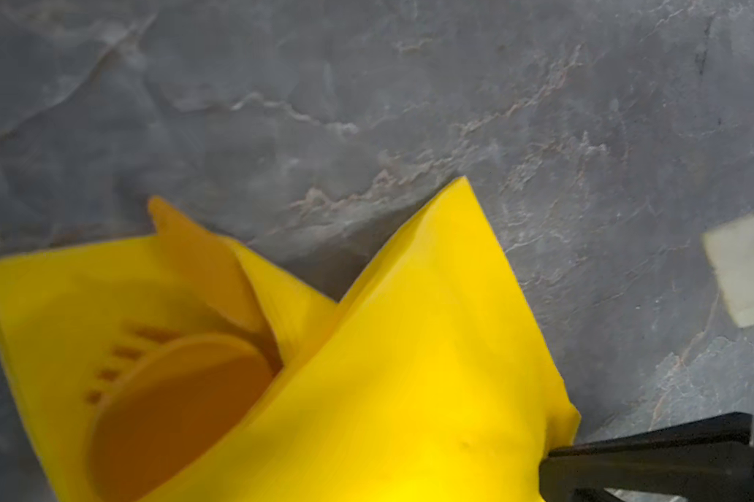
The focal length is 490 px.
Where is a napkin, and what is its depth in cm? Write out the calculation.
Location: (390, 418)
Edge pixels: (11, 392), (551, 357)
Span in pixels = sqrt((551 - 11)**2 + (392 - 357)**2) = 541 px
True span ~ 16.8 cm
Distance = focal length * true span / span in pixels = 490 * 16.8 / 541 = 15.2 cm
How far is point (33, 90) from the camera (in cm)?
10.1
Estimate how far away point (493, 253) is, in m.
0.181
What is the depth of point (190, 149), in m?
0.120
